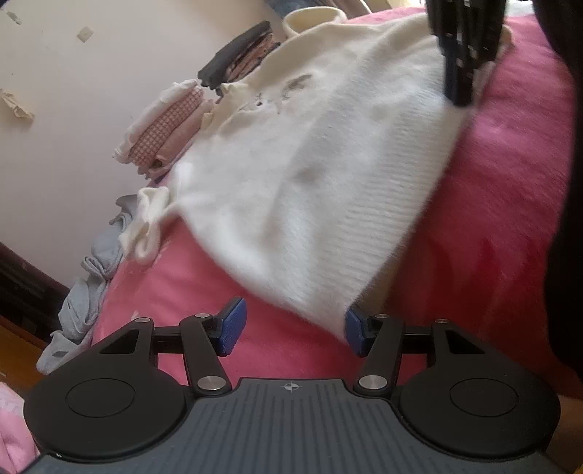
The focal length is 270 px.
Now find how far the pink bedspread at (491,218) is from the crumpled grey garment at (91,274).
[A] 6.1 inches [B] 13.3 inches [C] 61.9 inches [D] 28.7 inches
D
Now find how far the spot at (64,264) is from the fluffy white sweater at (291,175).
[A] 30.5 inches [B] 48.0 inches [C] 75.7 inches
C
Now find how far the spot at (410,270) is from the spot at (65,253).
[A] 157.4 inches [B] 78.5 inches
B
Now find how far the spot at (110,178) is from the spot at (132,101).
[A] 75.9 inches [B] 19.0 inches [C] 38.0 inches
B
Now find how far the spot at (128,177) is from the spot at (309,138).
[A] 10.8 inches [B] 19.3 inches [C] 34.3 inches [D] 61.0 inches
D
Estimate the camera's range to the crumpled grey garment at (91,274).
[A] 20.6 inches [B] 31.3 inches
A
From the camera's point of view, how much farther is the spot at (64,264) than the pink bedspread at (491,218)?
[A] 24.4 inches [B] 48.6 inches
B
What is the distance between the camera and the spot at (309,138)?
[A] 29.2 inches [B] 11.0 inches [C] 47.7 inches [D] 17.9 inches
B
